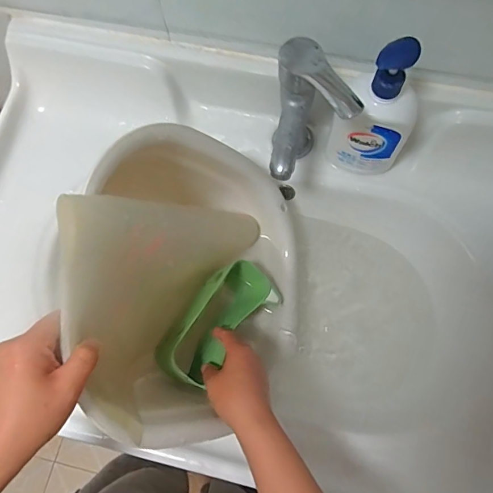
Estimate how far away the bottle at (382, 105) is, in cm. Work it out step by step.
Edge pixels: (416, 38), (347, 170)
Physical size ≈ 17.3 cm
Size in the image = sqrt((416 - 347)^2 + (170 - 38)^2) = 149 px
Focal length ≈ 420 px
Depth = focal length * physical size / size in the image = 420 * 17.3 / 149 = 48.8 cm
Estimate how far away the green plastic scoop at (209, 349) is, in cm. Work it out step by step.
Edge pixels: (262, 270), (169, 376)
Physical size ≈ 17.0 cm
Size in the image = sqrt((262 - 169)^2 + (376 - 270)^2) = 141 px
Depth = focal length * physical size / size in the image = 420 * 17.0 / 141 = 50.6 cm
